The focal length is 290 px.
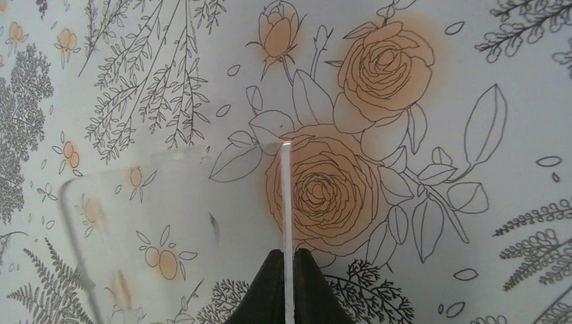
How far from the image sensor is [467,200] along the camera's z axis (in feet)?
0.251

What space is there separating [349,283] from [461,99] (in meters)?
0.062

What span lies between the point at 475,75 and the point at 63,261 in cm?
21.2

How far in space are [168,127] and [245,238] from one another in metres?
0.059

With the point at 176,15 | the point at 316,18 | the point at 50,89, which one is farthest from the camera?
the point at 50,89

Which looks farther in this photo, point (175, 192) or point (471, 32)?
point (175, 192)

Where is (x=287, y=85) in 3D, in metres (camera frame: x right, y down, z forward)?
(0.000, -0.027, 0.099)

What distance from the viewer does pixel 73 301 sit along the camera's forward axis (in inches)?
6.26

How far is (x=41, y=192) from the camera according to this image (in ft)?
0.565

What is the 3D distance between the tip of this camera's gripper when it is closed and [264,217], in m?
0.020

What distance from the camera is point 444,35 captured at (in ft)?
0.256

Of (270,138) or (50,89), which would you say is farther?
(50,89)

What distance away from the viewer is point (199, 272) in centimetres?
11.8

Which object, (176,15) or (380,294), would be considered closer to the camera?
(380,294)

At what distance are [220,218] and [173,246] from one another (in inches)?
1.17

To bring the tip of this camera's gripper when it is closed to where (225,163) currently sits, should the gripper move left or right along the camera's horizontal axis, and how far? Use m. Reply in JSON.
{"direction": "left", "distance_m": 0.025}

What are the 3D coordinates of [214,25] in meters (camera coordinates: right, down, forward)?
(-0.029, -0.054, 0.112)

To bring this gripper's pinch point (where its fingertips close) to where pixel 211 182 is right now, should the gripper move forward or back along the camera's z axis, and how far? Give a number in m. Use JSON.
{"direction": "forward", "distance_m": 0.019}

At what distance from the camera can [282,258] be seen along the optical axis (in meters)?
0.087

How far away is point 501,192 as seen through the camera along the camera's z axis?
0.073 metres

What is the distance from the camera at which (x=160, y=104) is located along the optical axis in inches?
4.96

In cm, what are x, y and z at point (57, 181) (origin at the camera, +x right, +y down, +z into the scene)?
(-13.1, 0.9, 16.4)

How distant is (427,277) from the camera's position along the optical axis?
81 mm

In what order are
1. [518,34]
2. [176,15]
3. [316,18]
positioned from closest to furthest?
[518,34], [316,18], [176,15]

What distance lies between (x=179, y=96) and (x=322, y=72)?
63 mm

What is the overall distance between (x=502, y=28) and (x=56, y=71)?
0.678 feet

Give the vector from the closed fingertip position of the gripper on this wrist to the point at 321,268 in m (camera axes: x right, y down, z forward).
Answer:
(0.009, 0.000, -0.001)
